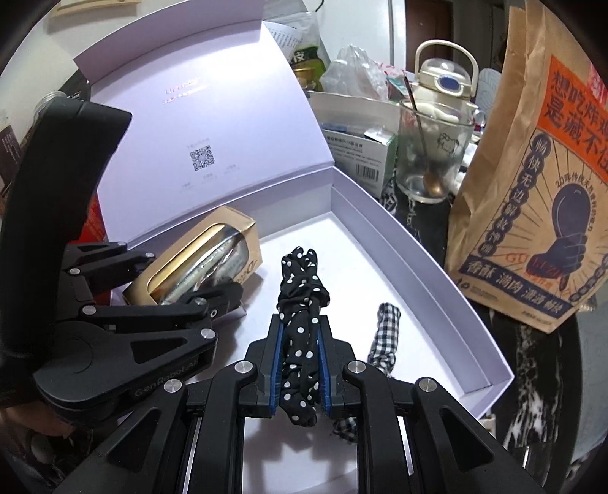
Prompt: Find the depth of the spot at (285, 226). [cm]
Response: It's 22.9 centimeters away.

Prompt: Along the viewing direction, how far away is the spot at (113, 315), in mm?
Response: 75 millimeters.

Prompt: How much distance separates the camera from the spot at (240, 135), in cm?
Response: Around 17.8 centimeters.

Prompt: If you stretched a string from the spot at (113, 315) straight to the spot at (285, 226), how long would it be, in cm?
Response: About 17.7 centimeters apart.

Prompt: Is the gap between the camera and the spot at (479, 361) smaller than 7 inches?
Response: yes

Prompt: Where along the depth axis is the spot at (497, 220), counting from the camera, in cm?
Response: Close to 10.6 centimeters.

